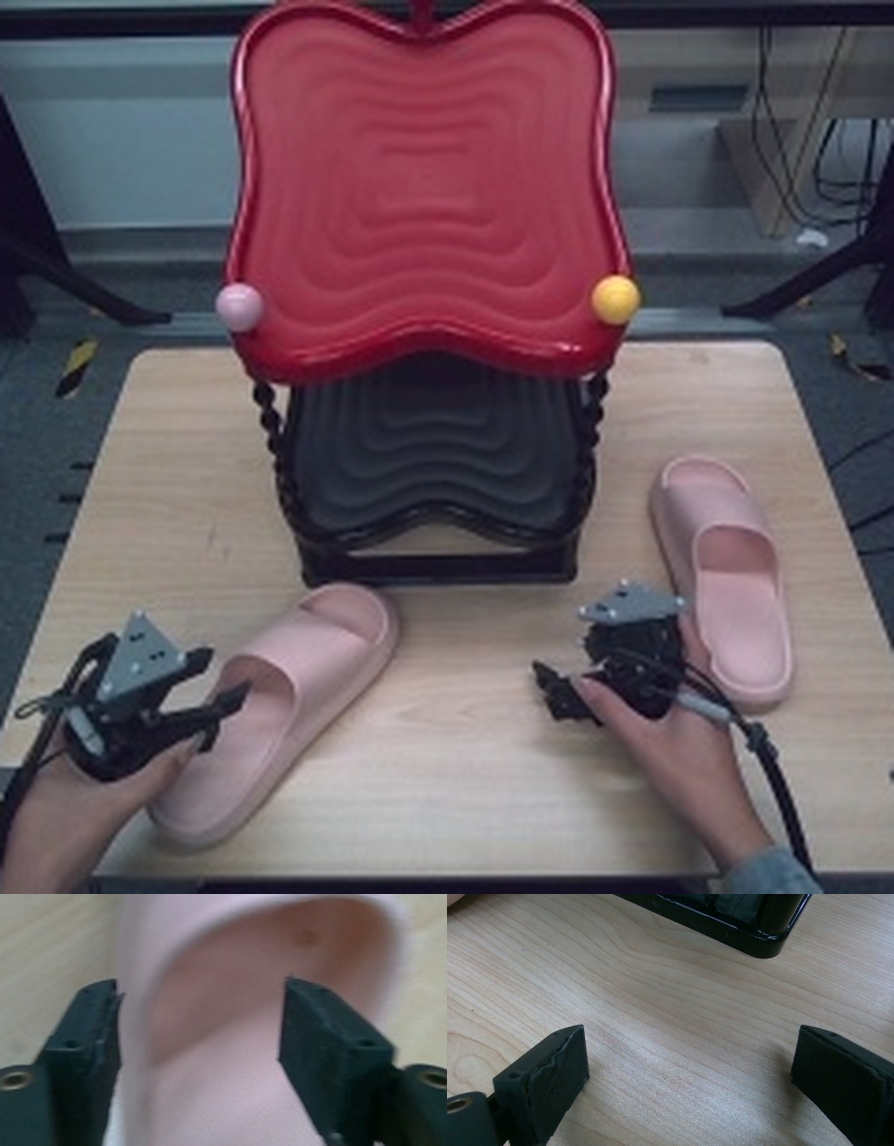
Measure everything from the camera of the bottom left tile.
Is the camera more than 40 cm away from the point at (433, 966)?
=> No.
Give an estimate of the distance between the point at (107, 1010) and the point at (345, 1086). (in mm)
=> approx 49 mm
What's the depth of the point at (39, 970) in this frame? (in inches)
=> The depth is 7.3 in.
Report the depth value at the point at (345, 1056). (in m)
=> I'd estimate 0.076 m.
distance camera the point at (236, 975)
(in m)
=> Around 0.179 m.
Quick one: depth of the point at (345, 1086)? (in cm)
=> It's roughly 7.7 cm from the lens.
